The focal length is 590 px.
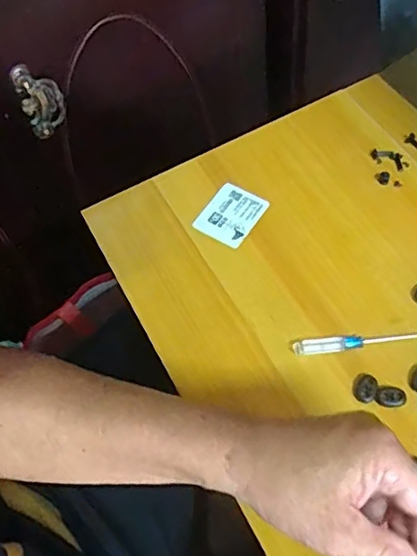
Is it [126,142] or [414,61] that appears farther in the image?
[126,142]

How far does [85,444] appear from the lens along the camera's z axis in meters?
0.343

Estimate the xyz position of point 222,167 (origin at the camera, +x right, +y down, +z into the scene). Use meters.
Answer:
(0.014, -0.108, 0.571)

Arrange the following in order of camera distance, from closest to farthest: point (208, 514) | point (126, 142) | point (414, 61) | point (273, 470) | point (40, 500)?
point (273, 470)
point (40, 500)
point (414, 61)
point (126, 142)
point (208, 514)

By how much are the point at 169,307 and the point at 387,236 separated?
0.202 meters

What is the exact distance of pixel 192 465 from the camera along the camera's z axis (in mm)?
332

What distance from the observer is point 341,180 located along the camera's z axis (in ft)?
1.804

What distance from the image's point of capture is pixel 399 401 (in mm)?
437

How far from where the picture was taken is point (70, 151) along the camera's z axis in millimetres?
672

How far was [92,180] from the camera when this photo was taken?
2.332 feet

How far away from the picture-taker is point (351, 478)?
312mm

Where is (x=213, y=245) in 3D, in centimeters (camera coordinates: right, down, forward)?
(0.5, -3.0, 53.2)

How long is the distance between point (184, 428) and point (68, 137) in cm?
42.6

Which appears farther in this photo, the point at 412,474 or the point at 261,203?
the point at 261,203

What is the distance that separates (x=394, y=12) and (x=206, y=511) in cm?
66.0

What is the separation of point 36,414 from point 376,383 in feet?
0.815

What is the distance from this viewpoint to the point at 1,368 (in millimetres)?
362

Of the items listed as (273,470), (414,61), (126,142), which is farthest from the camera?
(126,142)

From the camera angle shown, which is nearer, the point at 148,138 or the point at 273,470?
the point at 273,470

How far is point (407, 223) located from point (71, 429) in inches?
13.50

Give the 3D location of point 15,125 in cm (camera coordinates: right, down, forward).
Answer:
(-19.9, -15.8, 60.8)

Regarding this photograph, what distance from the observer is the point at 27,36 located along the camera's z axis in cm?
54.6

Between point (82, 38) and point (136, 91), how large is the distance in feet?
0.296
